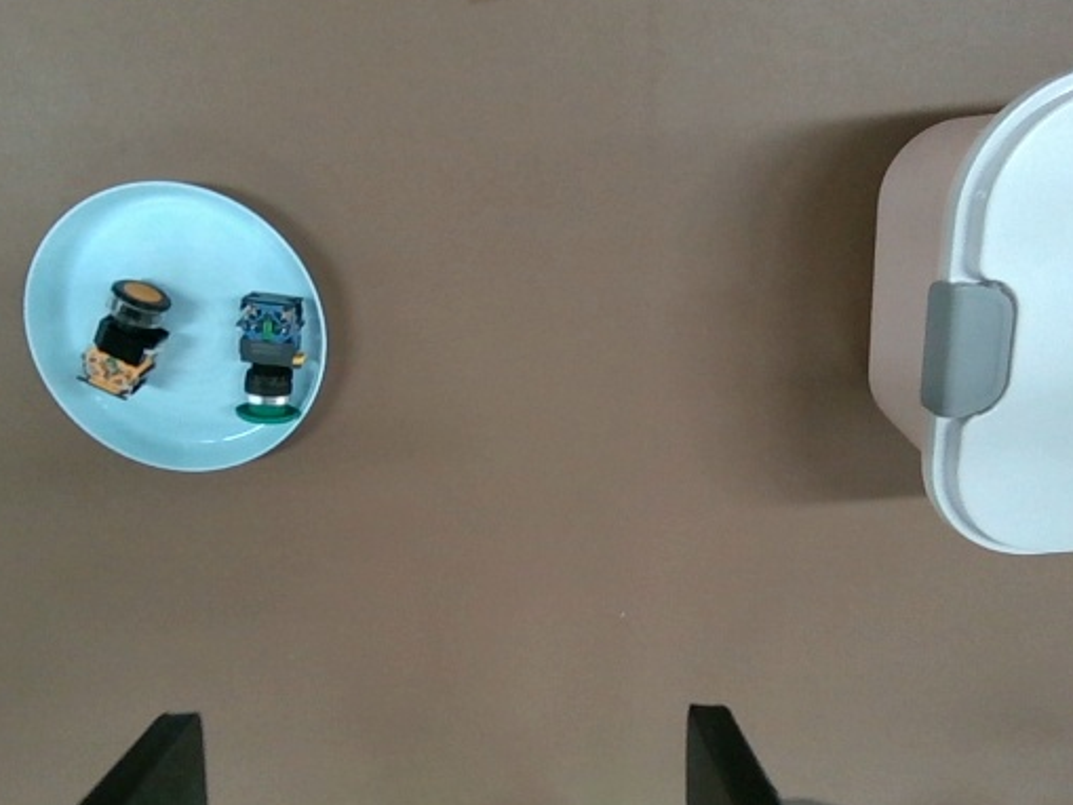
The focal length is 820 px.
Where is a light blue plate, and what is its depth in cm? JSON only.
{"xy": [180, 237], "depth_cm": 49.9}
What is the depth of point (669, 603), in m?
0.597
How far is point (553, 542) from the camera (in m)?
0.578
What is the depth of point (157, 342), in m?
0.499
